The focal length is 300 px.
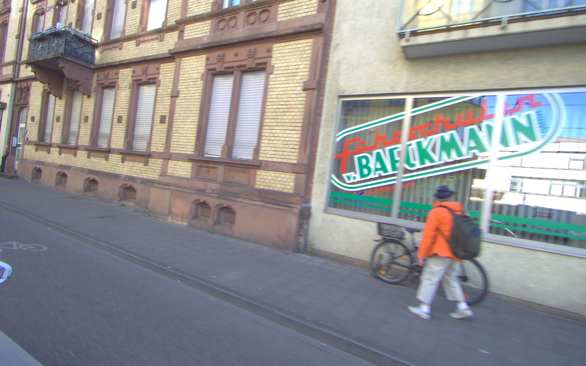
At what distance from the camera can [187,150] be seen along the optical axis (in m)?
8.10

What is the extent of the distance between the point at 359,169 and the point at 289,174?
1514 mm

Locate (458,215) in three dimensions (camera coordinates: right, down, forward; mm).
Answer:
(2046, 292, 3744)

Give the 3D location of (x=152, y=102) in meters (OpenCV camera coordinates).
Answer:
(-4.51, -2.73, 9.59)

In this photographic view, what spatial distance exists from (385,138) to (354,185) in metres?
1.02

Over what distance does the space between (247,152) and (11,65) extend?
50.6ft

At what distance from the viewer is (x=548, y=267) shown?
14.3 feet

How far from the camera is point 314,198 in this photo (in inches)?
248

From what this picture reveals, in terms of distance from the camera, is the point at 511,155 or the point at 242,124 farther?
the point at 242,124

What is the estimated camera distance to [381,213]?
6.00 meters

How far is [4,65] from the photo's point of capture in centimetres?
1509

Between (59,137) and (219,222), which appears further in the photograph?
(59,137)

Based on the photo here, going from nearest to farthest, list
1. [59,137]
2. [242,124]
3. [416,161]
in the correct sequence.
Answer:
[416,161] → [242,124] → [59,137]

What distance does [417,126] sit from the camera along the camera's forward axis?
536 centimetres

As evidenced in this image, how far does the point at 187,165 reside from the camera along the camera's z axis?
8.07 m

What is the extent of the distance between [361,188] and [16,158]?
1741cm

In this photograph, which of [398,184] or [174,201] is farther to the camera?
[174,201]

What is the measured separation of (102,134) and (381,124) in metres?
10.1

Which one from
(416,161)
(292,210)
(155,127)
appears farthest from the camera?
(155,127)

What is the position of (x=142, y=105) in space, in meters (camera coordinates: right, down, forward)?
(-4.92, -2.68, 9.79)

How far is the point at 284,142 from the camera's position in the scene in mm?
6562

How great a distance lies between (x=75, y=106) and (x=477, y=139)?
13.9m

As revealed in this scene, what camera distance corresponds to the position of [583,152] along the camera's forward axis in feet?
15.0
